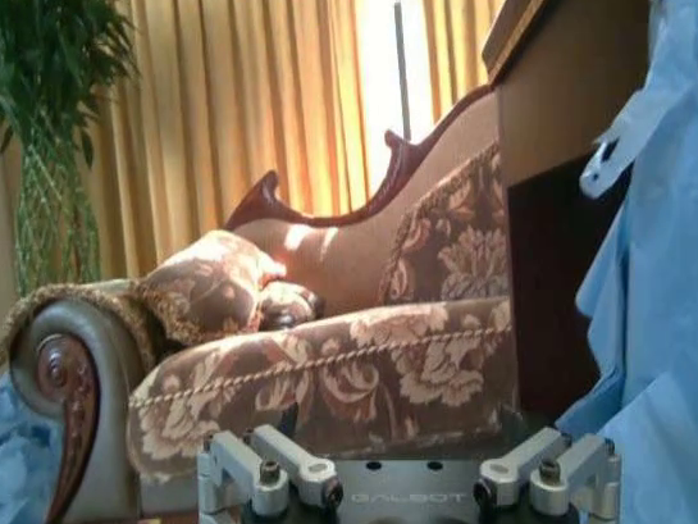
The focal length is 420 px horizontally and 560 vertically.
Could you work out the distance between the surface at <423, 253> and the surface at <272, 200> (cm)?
78.6 cm
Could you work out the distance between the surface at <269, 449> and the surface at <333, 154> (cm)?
241.7 cm
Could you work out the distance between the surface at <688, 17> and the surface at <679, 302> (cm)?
11.2 cm
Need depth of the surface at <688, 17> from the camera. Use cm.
20.8 cm
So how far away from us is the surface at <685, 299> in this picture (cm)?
20.6 cm
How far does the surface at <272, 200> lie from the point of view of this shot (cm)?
194.6 cm
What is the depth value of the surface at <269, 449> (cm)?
14.7 cm
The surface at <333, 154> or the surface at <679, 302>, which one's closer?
the surface at <679, 302>
